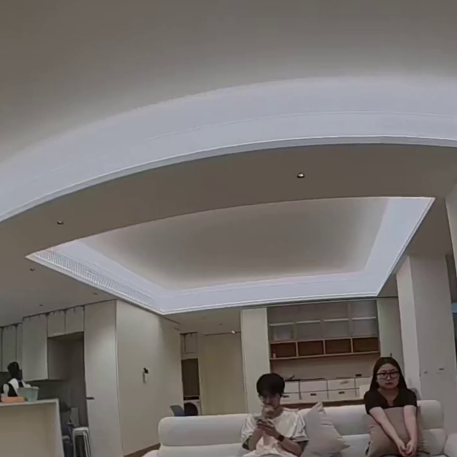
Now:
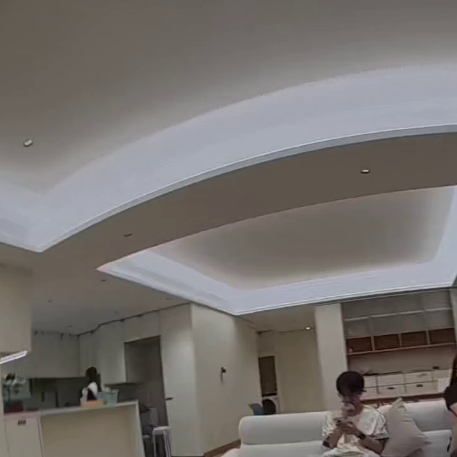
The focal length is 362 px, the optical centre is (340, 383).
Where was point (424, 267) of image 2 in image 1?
[352, 275]
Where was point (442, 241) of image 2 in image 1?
[372, 251]
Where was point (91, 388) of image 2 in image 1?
[13, 384]
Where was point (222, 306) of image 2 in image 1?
[148, 305]
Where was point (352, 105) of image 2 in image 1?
[295, 110]
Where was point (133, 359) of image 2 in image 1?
[55, 355]
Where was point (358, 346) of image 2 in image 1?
[282, 352]
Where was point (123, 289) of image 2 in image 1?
[51, 280]
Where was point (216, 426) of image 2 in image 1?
[137, 428]
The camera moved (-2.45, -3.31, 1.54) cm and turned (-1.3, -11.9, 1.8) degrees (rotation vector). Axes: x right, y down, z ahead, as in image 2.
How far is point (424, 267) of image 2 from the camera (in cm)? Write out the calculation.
Same point in image 1: (352, 275)
Lens distortion: too large to triangulate
Depth ≈ 547.4 cm
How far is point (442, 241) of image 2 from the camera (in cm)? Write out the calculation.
Same point in image 1: (372, 251)
Lens distortion: too large to triangulate
Depth ≈ 442.4 cm
